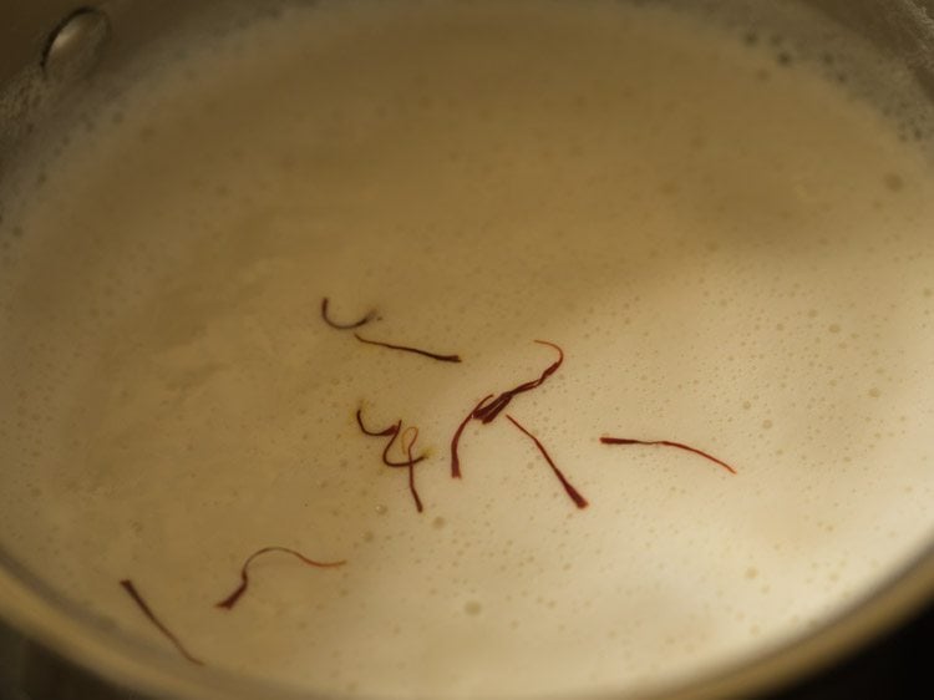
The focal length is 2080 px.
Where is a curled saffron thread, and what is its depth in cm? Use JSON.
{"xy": [668, 445], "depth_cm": 33.2}
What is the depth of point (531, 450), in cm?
33.3
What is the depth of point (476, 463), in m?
0.333
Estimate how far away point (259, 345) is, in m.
0.352
